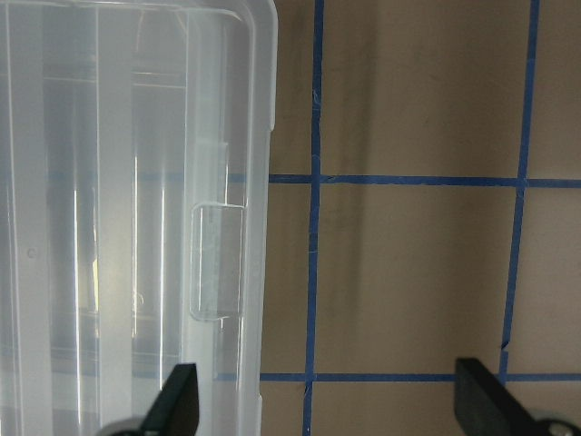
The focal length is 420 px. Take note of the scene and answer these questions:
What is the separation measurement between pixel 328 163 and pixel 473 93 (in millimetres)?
179

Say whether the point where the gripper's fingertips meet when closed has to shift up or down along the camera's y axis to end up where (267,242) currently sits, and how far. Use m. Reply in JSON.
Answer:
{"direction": "up", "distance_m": 0.032}

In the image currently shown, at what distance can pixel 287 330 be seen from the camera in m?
0.50

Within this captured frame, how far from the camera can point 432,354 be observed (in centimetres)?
50.8

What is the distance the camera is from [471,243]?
0.49 meters

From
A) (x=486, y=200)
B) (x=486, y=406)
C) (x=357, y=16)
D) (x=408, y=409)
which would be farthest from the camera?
(x=408, y=409)

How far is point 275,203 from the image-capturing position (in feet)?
1.56

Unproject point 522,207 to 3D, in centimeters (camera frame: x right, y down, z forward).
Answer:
(26.7, -1.4, 48.7)

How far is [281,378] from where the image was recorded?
506 mm

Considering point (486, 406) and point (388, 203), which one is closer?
point (486, 406)

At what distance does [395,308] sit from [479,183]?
17.4 cm

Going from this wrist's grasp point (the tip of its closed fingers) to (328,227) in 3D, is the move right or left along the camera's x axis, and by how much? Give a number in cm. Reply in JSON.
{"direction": "right", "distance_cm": 3.0}

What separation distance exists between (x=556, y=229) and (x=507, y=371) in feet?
0.59

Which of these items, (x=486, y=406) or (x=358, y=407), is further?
(x=358, y=407)

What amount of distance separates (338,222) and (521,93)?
25.0cm

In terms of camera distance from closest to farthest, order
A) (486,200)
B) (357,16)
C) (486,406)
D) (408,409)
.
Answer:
(486,406)
(357,16)
(486,200)
(408,409)

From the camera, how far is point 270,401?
1.669 ft

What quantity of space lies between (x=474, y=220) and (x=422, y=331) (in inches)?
5.72

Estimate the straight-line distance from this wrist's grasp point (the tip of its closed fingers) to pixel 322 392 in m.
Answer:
0.38

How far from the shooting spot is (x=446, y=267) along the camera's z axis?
1.620 feet

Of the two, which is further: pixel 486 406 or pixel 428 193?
pixel 428 193

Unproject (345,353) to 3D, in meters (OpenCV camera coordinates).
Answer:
(0.064, 0.161, 0.504)

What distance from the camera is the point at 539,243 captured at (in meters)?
0.49

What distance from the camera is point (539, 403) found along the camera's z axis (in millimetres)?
521

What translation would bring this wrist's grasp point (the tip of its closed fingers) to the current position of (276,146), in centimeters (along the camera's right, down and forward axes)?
(-2.9, -13.8, 30.8)

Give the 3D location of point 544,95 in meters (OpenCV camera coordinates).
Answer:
(0.283, -0.138, 0.470)

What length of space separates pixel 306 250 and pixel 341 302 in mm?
75
